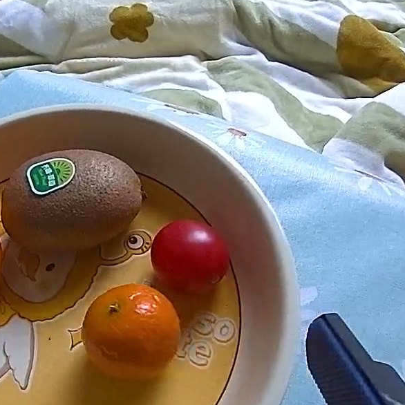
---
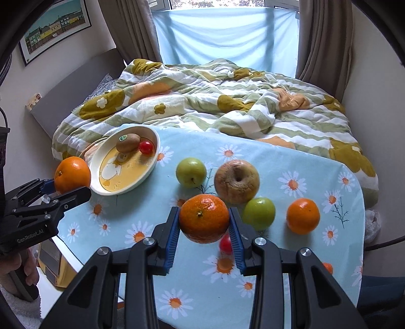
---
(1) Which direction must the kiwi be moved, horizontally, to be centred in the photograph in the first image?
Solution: Right
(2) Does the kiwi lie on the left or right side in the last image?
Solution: Left
